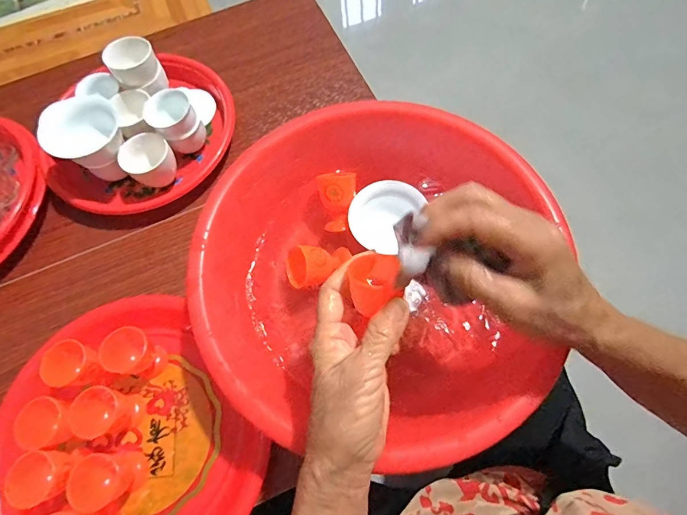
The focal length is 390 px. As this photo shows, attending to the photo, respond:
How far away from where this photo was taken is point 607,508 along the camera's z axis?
284 mm

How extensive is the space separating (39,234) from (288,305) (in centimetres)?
32.9

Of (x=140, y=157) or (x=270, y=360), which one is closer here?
(x=270, y=360)

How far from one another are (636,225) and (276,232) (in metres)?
1.447

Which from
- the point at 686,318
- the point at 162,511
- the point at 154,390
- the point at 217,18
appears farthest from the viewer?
the point at 686,318

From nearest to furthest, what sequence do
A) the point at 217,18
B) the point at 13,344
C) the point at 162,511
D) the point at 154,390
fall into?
the point at 162,511 < the point at 154,390 < the point at 13,344 < the point at 217,18

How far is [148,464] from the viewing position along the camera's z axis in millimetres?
370

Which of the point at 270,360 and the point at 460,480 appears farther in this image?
the point at 460,480

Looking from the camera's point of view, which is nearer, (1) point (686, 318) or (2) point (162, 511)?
(2) point (162, 511)

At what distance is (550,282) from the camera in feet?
0.709

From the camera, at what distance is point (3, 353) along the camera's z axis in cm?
43.4

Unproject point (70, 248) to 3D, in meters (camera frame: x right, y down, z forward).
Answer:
(-0.330, -0.011, 0.471)

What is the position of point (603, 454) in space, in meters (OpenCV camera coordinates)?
(0.316, 0.239, 0.473)

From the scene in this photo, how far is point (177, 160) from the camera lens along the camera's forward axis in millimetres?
489

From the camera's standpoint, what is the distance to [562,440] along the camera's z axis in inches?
18.86

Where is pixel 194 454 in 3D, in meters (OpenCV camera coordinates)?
(-0.143, 0.189, 0.373)

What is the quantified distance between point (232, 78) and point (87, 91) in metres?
0.179

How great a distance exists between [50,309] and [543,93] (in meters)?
1.567

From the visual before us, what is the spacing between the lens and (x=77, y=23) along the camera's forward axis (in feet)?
2.163

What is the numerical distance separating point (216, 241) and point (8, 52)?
614mm

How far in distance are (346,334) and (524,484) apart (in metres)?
0.307

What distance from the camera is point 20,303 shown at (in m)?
0.447

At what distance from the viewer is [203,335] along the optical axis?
31.2cm
